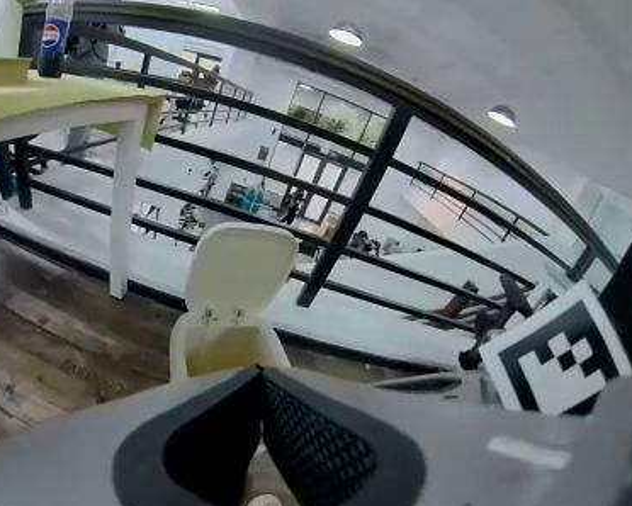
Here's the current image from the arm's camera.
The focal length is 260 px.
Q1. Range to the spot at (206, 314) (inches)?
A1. From the viewpoint of this photo, the spot at (206, 314) is 18.9 in away.

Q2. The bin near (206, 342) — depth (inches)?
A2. The bin near (206, 342) lies at roughly 21.4 in from the camera.

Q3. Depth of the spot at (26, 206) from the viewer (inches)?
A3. From the viewpoint of this photo, the spot at (26, 206) is 28.1 in away.

